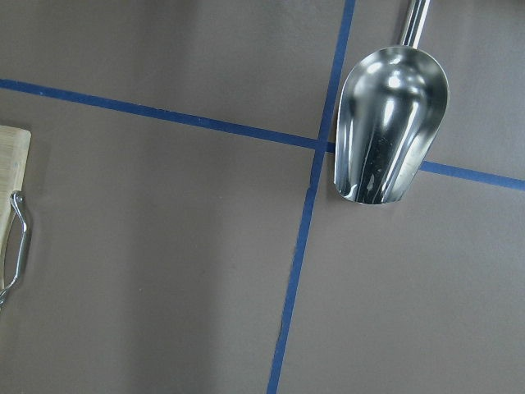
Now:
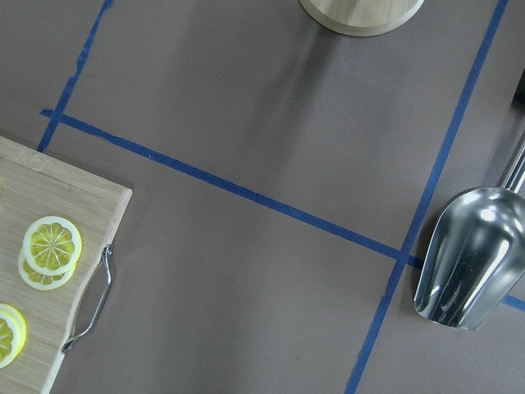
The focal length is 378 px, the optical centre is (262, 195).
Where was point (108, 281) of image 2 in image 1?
[24, 229]
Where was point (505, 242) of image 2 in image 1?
[414, 105]
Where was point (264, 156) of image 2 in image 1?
[159, 69]
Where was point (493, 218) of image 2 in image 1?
[399, 84]
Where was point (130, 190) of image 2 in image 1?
[26, 131]
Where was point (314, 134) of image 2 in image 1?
[207, 35]
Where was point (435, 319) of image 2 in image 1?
[360, 200]
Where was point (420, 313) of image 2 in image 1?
[346, 197]
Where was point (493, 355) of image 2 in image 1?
[427, 225]
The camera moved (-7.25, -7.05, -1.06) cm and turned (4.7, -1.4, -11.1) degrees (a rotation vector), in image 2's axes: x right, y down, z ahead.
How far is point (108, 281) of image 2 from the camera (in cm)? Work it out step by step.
Same point in image 1: (24, 229)
Lens distortion: small
Without the rotation = (24, 229) rotated by (-4.7, 1.4, 11.1) degrees = (30, 214)
Shift in x = 30 − 108 = -78 px
Pixels from centre = 30 − 262 = -232 px
Depth = (focal length × move right − pixels from centre × move ahead) ÷ shift = (378 × (-7.25) − (-232) × (-1.06)) ÷ (-78) = (-2740.5 − 245.92) ÷ (-78) = -2986.42 ÷ (-78) = 38.3 cm
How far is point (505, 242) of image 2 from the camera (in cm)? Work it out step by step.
Same point in image 1: (414, 105)
Lens distortion: small
Without the rotation = (414, 105) rotated by (-4.7, 1.4, 11.1) degrees = (434, 168)
Shift in y = 168 − 242 = -74 px
Pixels from centre = 168 − 195 = -27 px
Depth = (focal length × move down − pixels from centre × move ahead) ÷ shift = (378 × (-7.05) − (-27) × (-1.06)) ÷ (-74) = (-2664.9 − 28.62) ÷ (-74) = -2693.52 ÷ (-74) = 36.4 cm
